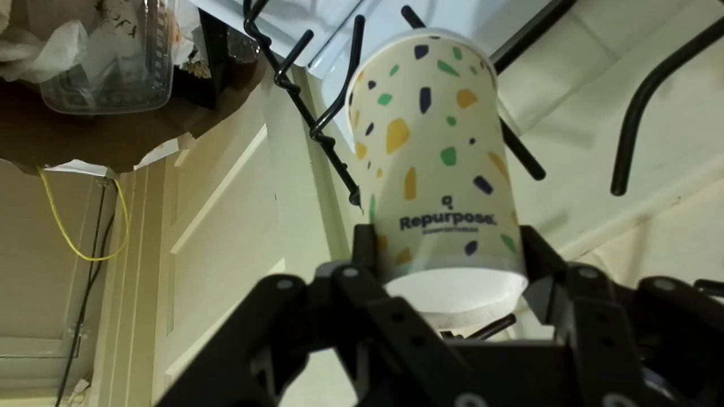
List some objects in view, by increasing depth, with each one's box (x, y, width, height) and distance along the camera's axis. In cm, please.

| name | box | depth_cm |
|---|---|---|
| crumpled white paper towel | [0, 0, 88, 83] | 46.8 |
| brown paper bag | [0, 62, 266, 111] | 52.2 |
| crumpled white paper towel | [172, 0, 36, 66] | 54.5 |
| clear plastic container | [28, 0, 148, 115] | 60.6 |
| white cabinet | [90, 70, 264, 337] | 102.1 |

